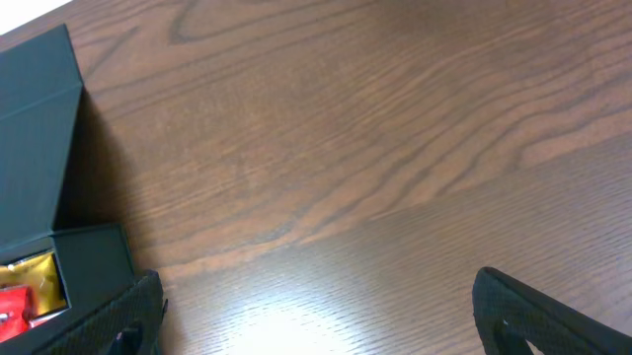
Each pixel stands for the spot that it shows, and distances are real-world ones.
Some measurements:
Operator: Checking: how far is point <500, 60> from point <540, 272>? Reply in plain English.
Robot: Close to 7.9 inches.
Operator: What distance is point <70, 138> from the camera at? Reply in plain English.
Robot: About 12.7 inches.
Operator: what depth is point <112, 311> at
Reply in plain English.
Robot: Estimated at 2.9 inches.
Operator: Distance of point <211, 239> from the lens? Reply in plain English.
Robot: Around 13.3 inches.
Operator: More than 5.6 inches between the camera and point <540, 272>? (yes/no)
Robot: Yes.
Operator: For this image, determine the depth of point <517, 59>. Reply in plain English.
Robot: About 11.8 inches.
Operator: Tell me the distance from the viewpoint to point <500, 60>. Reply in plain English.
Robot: Close to 11.8 inches.
